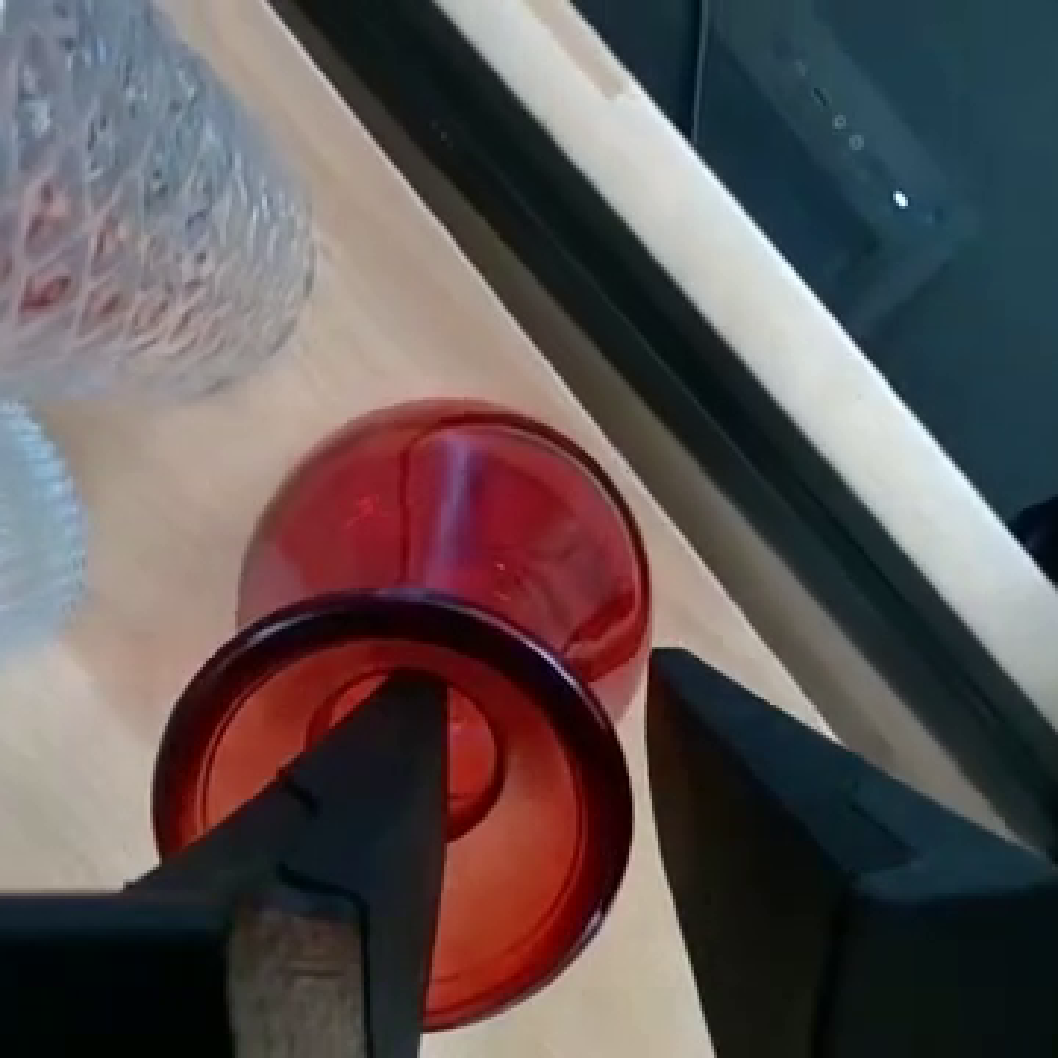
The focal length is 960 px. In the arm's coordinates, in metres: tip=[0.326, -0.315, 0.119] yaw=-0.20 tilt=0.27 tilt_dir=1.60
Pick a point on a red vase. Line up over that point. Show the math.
Red vase: pixel (445, 559)
Spot straight below the gripper: (550, 692)
Error right in the picture ~ -0.013 m
Error up in the picture ~ 0.014 m
Picture right, in the arm's axes = (cos(yaw), sin(yaw)) = (cos(-0.20), sin(-0.20)) = (0.980, -0.199)
Picture up, in the arm's axes = (-sin(yaw), cos(yaw)) = (0.199, 0.980)
Move = error right * picture right + error up * picture up = -0.013 * (0.980, -0.199) + 0.014 * (0.199, 0.980) = (-0.010, 0.016) m
Goal = tip + move = (0.326, -0.315) + (-0.010, 0.016) = (0.316, -0.299) m
Distance to move = sqrt((-0.010)**2 + 0.016**2) = 0.019 m
Already lined up (within 0.02 m)? 0.019 < 0.02, so yes
